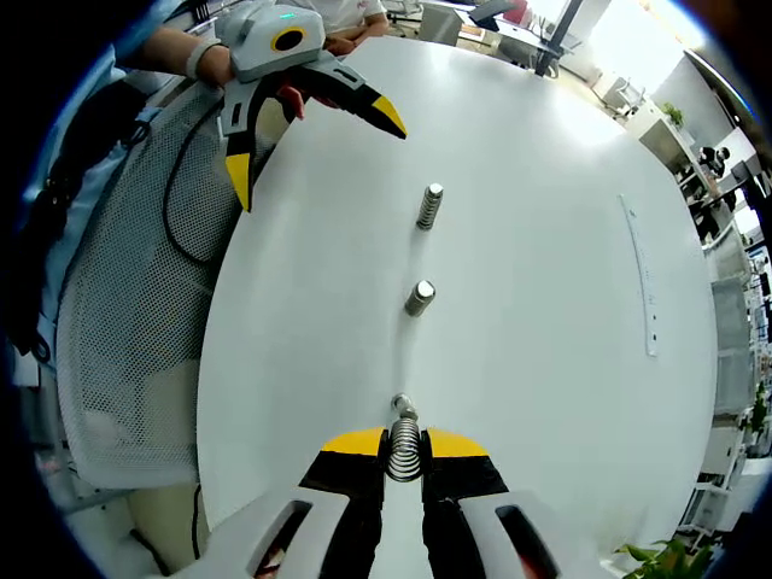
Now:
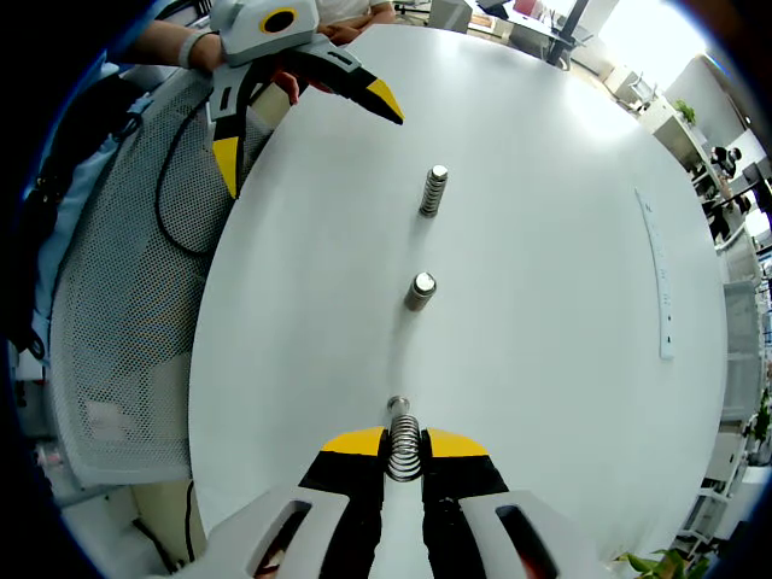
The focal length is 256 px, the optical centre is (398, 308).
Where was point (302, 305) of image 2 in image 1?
[308, 312]
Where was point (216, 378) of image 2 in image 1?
[225, 382]
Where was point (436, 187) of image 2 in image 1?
[432, 203]
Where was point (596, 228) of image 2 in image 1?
[585, 235]
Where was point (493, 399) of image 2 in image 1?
[489, 398]
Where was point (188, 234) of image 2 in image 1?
[195, 244]
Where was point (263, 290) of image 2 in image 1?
[271, 298]
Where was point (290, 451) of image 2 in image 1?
[297, 451]
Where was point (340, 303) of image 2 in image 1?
[345, 310]
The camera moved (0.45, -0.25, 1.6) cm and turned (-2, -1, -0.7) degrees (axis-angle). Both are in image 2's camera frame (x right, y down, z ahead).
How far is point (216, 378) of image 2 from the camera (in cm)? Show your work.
Match in image 1: (225, 382)
Lens distortion: too large to triangulate
Estimated depth ≈ 18.5 cm
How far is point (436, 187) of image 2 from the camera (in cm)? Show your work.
Match in image 1: (432, 203)
Lens distortion: too large to triangulate
Estimated depth ≈ 17.8 cm
